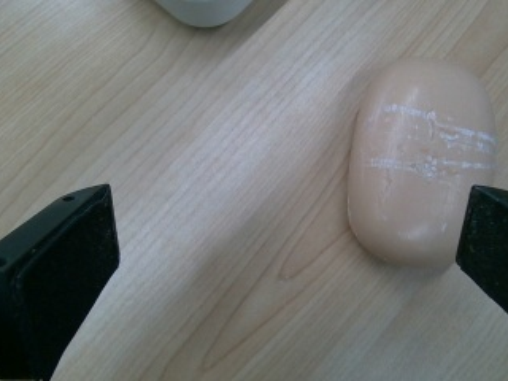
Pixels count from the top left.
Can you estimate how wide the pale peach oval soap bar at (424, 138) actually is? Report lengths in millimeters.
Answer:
55 millimeters.
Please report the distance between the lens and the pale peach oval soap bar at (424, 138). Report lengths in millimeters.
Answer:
135 millimeters.
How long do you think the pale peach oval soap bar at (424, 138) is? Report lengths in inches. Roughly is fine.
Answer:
3 inches.
